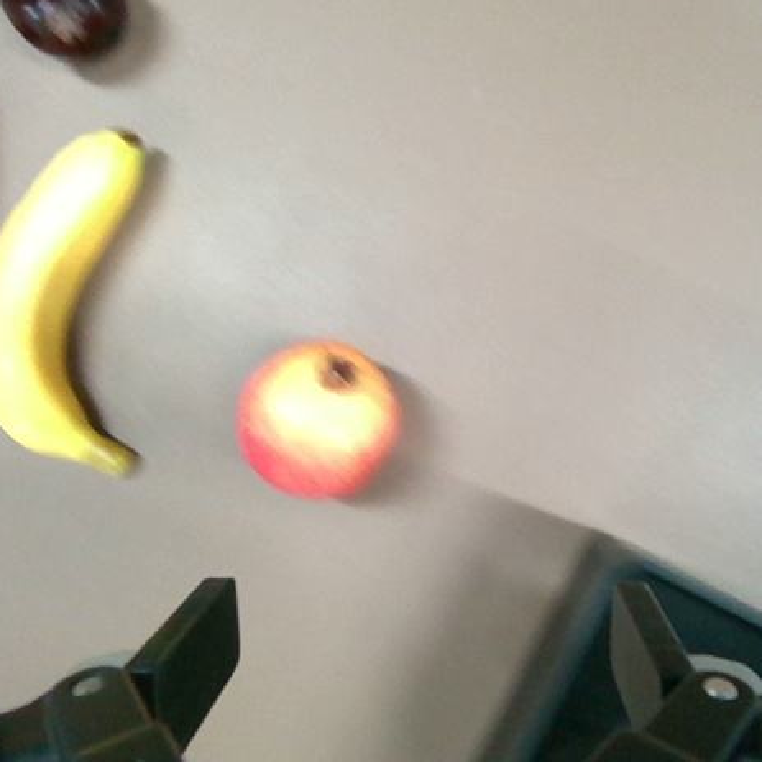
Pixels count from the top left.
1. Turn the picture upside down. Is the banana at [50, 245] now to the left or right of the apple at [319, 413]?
Right
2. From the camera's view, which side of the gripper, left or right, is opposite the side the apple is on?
Right
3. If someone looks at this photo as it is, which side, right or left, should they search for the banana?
Left
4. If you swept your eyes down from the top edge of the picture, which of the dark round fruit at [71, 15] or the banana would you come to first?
The dark round fruit
